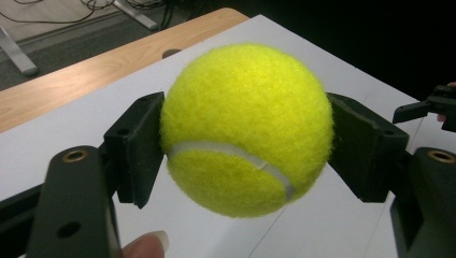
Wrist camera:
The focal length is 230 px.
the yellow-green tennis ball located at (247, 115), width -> 5.4 centimeters wide.
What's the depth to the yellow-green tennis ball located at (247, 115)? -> 6.0 centimeters, roughly.
